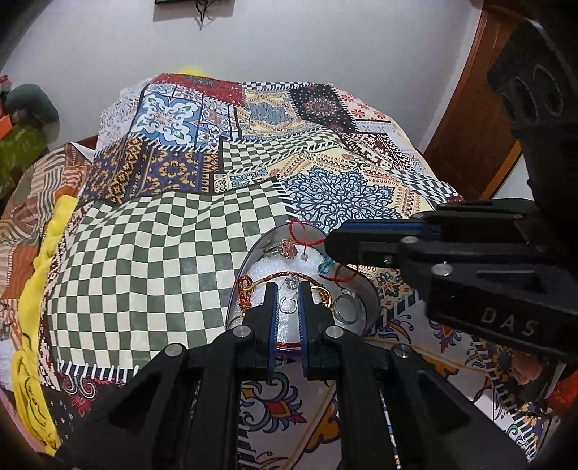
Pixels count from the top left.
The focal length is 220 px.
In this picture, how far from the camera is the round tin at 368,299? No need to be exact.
Approximately 14 centimetres.
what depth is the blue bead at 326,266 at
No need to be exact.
Approximately 16 centimetres.
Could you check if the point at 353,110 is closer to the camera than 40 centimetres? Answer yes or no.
No.
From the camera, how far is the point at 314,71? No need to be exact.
Approximately 109 centimetres.
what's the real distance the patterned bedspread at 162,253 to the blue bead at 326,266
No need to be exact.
Approximately 14 centimetres.
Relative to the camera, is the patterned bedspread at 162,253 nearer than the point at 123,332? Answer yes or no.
No.
